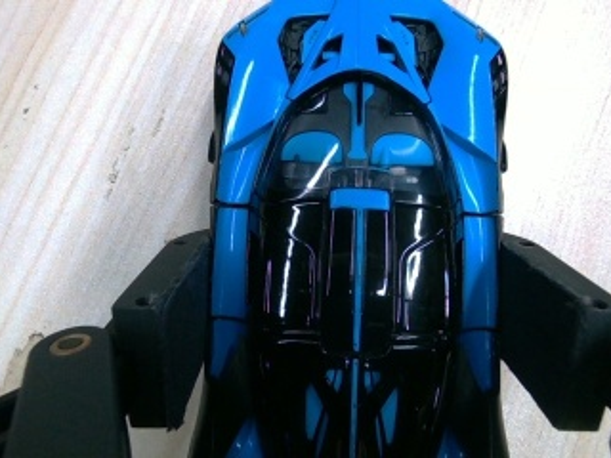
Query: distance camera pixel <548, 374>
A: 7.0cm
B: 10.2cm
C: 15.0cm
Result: A
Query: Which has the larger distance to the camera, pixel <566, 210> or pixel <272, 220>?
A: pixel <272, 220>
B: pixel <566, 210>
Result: B
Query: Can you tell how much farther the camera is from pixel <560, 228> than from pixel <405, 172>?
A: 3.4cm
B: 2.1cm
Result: A
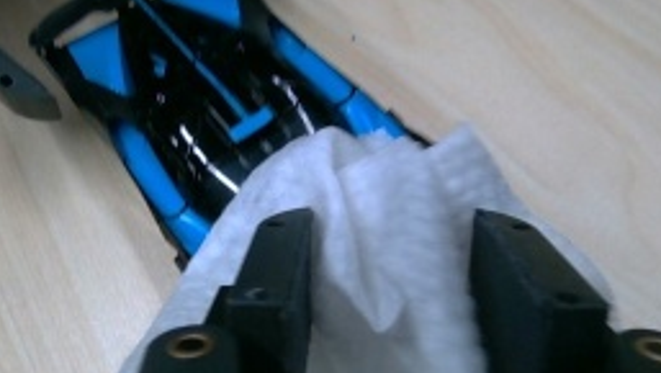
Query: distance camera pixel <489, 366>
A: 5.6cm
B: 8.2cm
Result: B
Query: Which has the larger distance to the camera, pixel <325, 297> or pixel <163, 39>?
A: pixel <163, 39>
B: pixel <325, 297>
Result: A
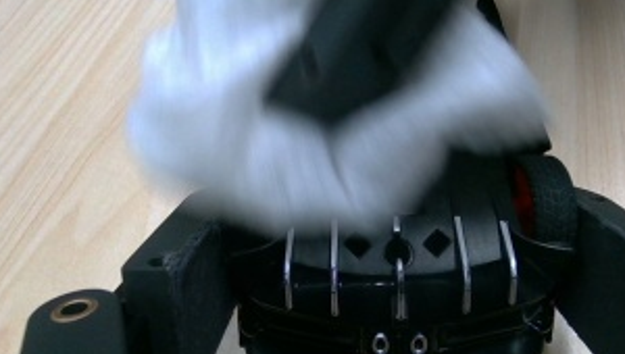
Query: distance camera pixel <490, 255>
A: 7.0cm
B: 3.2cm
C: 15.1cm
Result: A
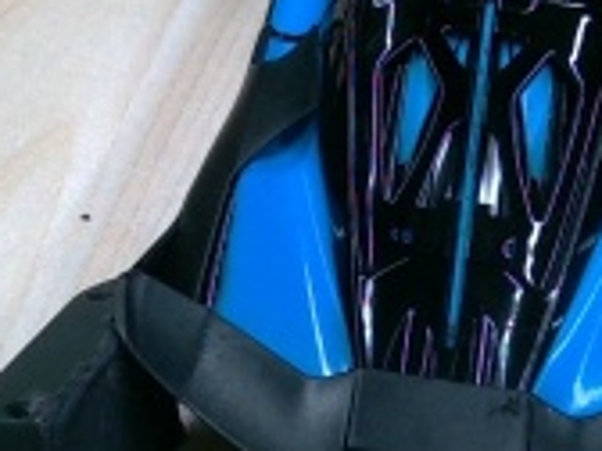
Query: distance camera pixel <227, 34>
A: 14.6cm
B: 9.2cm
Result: A
